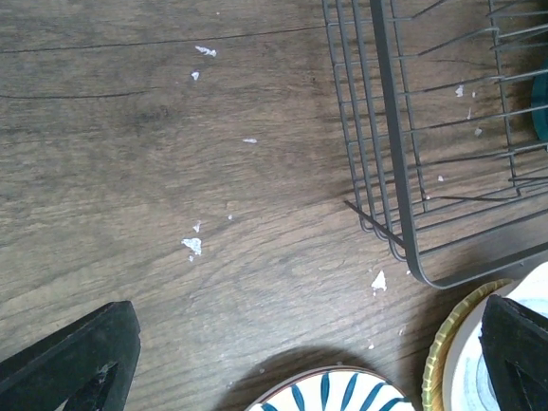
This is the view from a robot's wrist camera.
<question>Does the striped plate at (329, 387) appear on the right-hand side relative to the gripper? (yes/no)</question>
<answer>yes</answer>
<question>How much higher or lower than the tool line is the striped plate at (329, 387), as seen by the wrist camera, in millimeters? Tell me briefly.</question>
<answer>Roughly 207 mm down.</answer>
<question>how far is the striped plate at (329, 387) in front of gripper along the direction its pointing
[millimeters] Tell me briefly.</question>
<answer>Roughly 135 mm ahead of the tips.</answer>
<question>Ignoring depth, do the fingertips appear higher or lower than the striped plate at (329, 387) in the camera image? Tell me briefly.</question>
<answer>The fingertips are higher in the camera image.</answer>
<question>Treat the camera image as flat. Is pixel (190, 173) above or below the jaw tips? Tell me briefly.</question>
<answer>Pixel (190, 173) appears above the jaw tips in the camera image.</answer>
